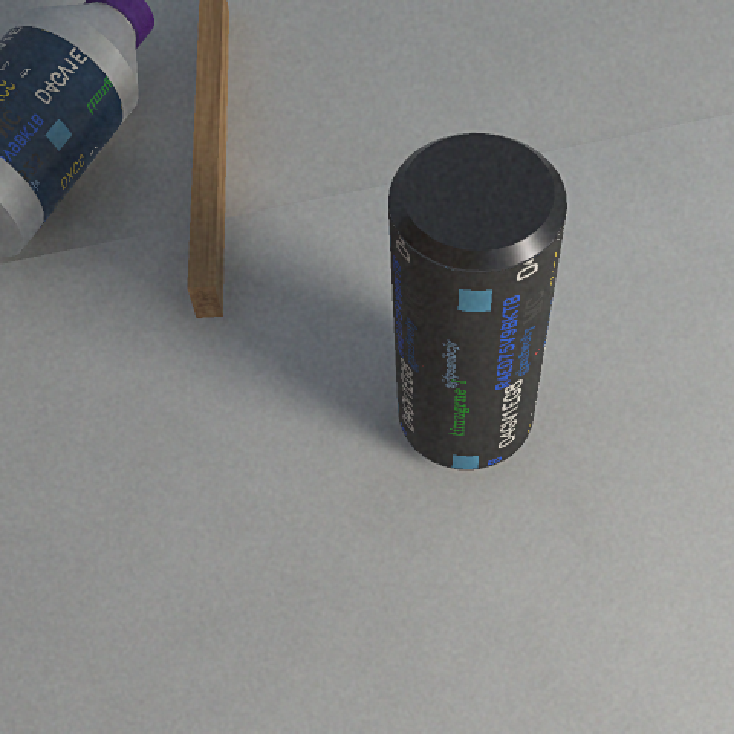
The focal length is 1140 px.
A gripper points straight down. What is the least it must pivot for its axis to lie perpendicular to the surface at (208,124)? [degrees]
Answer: Around 0 degrees
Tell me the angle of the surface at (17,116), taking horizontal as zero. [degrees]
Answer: Around 31 degrees
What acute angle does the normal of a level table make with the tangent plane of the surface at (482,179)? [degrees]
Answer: Around 90 degrees
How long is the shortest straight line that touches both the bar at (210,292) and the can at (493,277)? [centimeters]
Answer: Around 8.4 centimeters
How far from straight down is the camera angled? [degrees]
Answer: Around 32 degrees
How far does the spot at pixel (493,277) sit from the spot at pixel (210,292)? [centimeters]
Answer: Around 16.9 centimeters
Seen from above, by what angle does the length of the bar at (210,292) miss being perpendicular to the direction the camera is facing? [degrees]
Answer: Around 87 degrees
